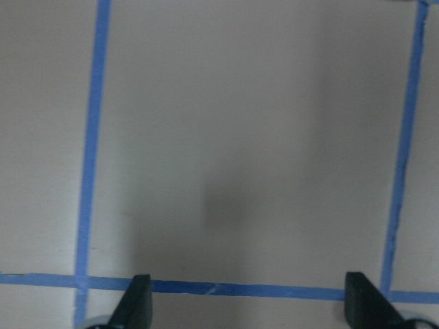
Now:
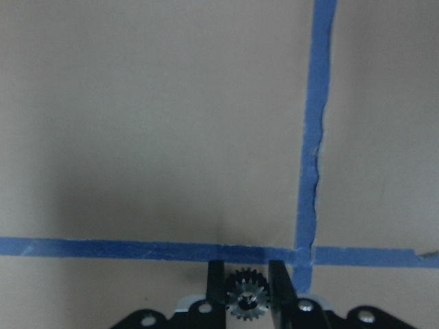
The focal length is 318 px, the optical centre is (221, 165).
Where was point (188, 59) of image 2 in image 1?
[266, 169]
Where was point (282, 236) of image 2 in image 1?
[318, 281]
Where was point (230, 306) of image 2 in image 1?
on the gripper
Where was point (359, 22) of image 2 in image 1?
[366, 153]
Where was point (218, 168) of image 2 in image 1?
[280, 236]
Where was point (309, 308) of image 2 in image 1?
on the gripper
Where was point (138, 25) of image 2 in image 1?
[238, 148]
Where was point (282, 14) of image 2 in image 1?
[323, 146]
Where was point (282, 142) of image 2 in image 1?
[320, 221]
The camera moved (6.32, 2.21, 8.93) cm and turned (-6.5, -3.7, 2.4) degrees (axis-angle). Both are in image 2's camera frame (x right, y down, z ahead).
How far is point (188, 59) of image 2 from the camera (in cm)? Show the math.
Match in image 1: (266, 169)
Lens distortion: small
Without the rotation = (266, 169) rotated by (6.5, 3.7, -2.4) degrees = (287, 130)
Parallax in x = 287 − 188 = 99 px
Pixels from centre = 287 − 221 = 66 px
Depth = (focal length × move right − pixels from centre × move ahead) ÷ parallax = (318 × 6.32 − 66 × 8.93) ÷ 99 = (2009.76 − 589.38) ÷ 99 = 1420.38 ÷ 99 = 14.3 cm
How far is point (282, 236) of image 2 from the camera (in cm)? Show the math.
Match in image 1: (318, 281)
Lens distortion: small
Without the rotation = (318, 281) rotated by (6.5, 3.7, -2.4) degrees = (341, 239)
Parallax in x = 341 − 282 = 59 px
Pixels from centre = 341 − 221 = 120 px
Depth = (focal length × move right − pixels from centre × move ahead) ÷ parallax = (318 × 6.32 − 120 × 8.93) ÷ 59 = (2009.76 − 1071.6) ÷ 59 = 938.16 ÷ 59 = 15.9 cm
